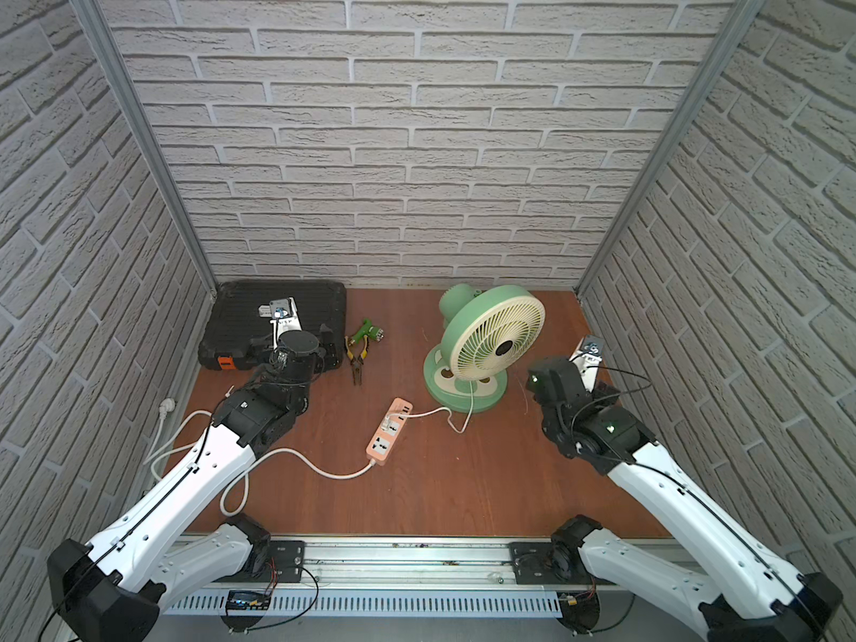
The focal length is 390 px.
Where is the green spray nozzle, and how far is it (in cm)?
(367, 328), 109.2 cm
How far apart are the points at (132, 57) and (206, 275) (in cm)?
56.5
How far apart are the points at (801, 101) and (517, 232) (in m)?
0.573
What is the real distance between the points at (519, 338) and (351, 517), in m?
0.516
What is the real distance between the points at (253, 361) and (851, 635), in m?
1.148
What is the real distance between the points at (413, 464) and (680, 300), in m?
0.699
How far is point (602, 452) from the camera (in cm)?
49.6
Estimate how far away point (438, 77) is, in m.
0.804
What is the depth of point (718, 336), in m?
0.762
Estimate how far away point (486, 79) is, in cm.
80.6
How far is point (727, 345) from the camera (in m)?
0.745
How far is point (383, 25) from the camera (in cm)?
72.9
